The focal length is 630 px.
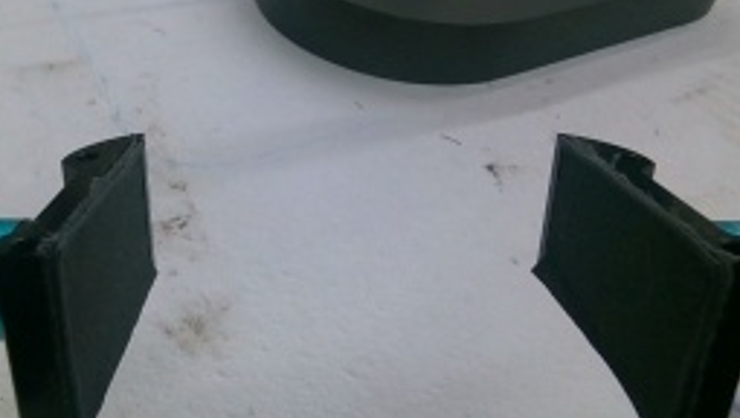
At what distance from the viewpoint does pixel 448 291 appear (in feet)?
0.650

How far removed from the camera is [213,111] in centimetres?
23.6

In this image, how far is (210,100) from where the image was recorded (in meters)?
0.242

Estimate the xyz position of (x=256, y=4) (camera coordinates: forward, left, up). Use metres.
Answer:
(0.297, 0.055, 0.099)

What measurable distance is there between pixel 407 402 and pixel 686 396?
97 mm

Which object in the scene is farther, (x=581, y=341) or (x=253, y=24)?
(x=253, y=24)

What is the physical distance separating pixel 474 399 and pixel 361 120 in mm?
118

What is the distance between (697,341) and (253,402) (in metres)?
0.112

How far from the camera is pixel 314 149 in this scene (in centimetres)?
23.2

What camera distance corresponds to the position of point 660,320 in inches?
3.33

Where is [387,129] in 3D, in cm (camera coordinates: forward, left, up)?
(24.9, -0.6, 3.2)

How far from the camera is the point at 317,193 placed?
217 millimetres

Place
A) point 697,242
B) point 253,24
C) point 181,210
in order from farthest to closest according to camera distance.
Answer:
point 253,24
point 181,210
point 697,242

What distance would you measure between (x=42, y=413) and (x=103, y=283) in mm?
18

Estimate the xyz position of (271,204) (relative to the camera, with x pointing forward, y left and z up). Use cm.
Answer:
(20.9, 3.4, 0.2)

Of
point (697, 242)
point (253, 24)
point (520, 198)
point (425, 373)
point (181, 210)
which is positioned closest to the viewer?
point (697, 242)

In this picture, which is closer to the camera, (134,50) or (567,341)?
(567,341)

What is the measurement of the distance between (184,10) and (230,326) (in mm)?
175

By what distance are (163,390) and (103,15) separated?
0.614 ft

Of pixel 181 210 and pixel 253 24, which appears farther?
pixel 253 24

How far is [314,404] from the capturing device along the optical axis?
164 mm

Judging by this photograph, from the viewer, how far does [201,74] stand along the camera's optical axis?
0.252 metres

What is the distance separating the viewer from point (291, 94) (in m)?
0.253
